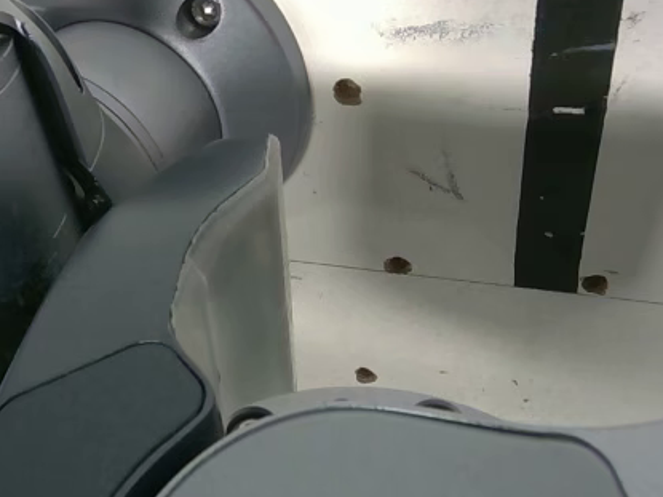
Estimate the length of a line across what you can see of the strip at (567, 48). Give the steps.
True size ≈ 2.0 cm
Opposite edges: (534, 44), (613, 55)
Size in pixels = sqrt((613 - 534)^2 + (55 - 44)^2) = 80 px
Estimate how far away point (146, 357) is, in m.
0.07
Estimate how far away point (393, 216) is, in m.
0.21
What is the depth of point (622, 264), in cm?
19.5
